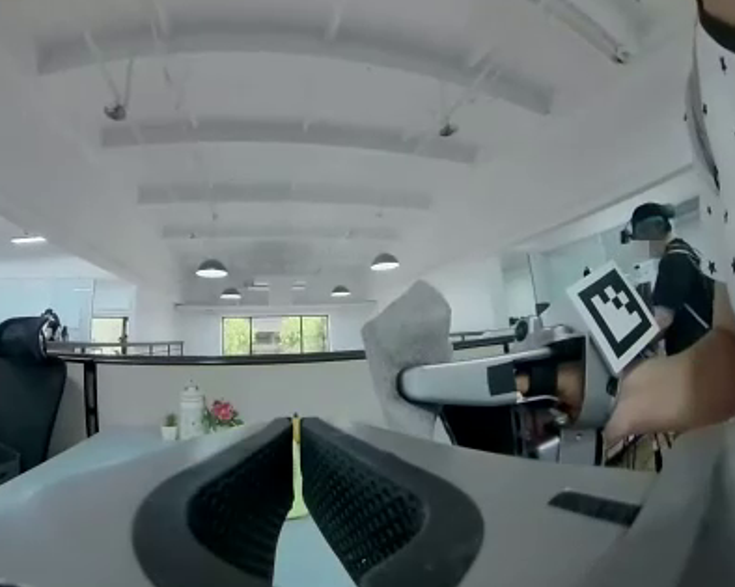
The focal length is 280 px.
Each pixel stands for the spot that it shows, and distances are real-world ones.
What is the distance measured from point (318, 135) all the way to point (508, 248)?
10.947 ft

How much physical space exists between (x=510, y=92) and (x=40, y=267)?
25.592ft

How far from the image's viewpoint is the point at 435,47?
2229mm

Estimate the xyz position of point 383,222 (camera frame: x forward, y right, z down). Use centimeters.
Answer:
(586.1, 35.7, -146.6)

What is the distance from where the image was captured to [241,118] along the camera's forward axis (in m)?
2.799

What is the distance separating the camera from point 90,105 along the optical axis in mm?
1654

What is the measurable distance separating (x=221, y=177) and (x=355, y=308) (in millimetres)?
3845

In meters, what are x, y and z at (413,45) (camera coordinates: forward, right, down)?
(2.193, 0.569, -2.300)

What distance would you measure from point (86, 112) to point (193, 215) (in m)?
2.676

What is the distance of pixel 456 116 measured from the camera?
3.269 meters

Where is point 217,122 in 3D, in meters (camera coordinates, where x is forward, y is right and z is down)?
(2.752, -1.724, -2.134)

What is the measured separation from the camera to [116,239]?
116.69 inches

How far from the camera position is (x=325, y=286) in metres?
6.320

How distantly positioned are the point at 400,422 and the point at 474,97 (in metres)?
3.531

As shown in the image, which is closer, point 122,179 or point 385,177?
point 122,179

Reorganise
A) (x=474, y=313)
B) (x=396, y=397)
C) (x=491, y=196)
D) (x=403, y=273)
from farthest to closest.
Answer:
1. (x=403, y=273)
2. (x=474, y=313)
3. (x=491, y=196)
4. (x=396, y=397)

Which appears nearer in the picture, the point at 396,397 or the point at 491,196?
the point at 396,397

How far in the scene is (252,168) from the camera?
3793 mm

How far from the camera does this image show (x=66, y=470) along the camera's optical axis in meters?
0.350

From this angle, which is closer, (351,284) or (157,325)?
(157,325)

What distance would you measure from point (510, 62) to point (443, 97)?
0.840 meters

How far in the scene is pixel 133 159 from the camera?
2769mm

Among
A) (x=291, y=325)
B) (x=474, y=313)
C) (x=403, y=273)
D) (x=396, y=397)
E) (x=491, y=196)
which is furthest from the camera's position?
(x=403, y=273)
